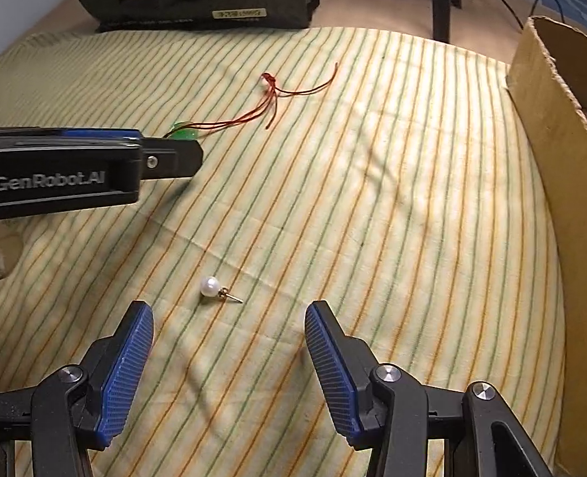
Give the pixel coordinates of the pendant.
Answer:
[184, 131]

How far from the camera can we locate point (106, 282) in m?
0.145

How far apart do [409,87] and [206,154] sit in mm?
138

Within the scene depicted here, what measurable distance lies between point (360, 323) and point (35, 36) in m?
0.498

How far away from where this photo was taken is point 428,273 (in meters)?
0.143

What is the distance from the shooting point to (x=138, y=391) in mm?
123

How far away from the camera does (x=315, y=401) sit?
0.399 feet

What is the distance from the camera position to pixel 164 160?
5.43 inches

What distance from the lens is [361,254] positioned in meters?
0.149

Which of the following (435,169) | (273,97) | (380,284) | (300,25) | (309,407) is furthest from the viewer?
(300,25)

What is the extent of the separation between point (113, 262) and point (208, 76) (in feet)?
0.477

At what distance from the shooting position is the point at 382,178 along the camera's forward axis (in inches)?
6.58

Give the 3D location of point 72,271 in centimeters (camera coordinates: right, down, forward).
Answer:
(-11.3, 1.8, 14.9)

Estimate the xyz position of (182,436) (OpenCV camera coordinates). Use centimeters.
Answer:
(-4.0, 8.0, 11.4)

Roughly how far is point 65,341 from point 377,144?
7.51 inches

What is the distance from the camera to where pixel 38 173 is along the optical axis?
6.8 cm

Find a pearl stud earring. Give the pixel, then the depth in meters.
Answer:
[211, 288], 0.139 meters

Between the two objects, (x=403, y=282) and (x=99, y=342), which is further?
(x=403, y=282)

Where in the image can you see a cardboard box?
(568,206)

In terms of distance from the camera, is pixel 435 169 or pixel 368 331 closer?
pixel 368 331
